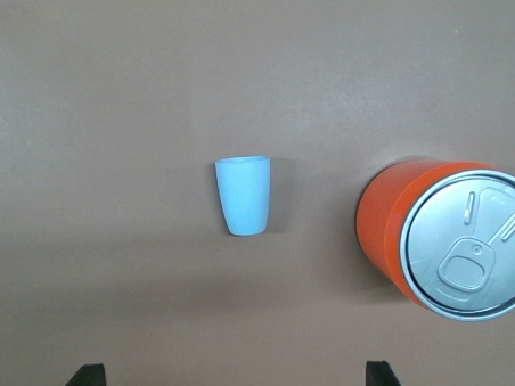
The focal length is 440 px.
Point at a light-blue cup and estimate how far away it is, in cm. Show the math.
Position in the image: (244, 178)
Edges: (242, 157), (247, 235)
Size in the image = sqrt((247 - 242)**2 + (235 - 157)**2) = 78 px
Physical size ~ 11.1 cm
Depth = focal length * physical size / size in the image = 440 * 11.1 / 78 = 62.6 cm
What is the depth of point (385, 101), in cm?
65.1
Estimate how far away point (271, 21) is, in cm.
64.1
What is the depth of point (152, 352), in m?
0.706
